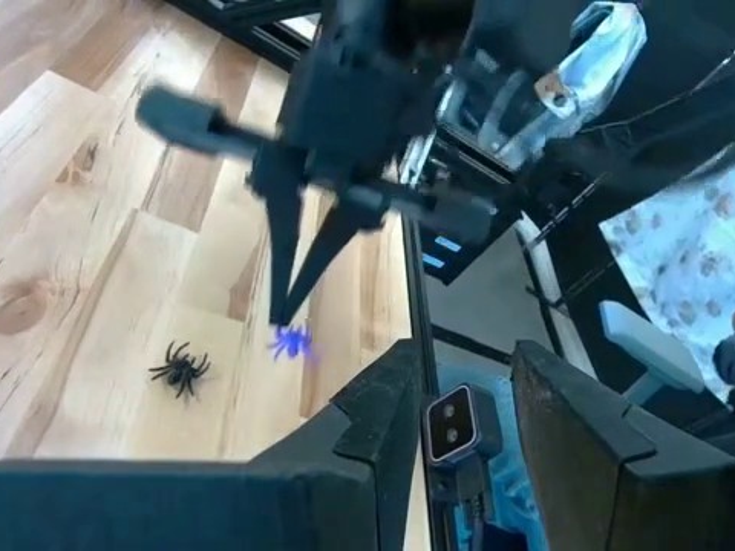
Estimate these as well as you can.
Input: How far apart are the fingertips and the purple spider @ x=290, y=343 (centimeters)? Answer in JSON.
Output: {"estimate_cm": 25.1}
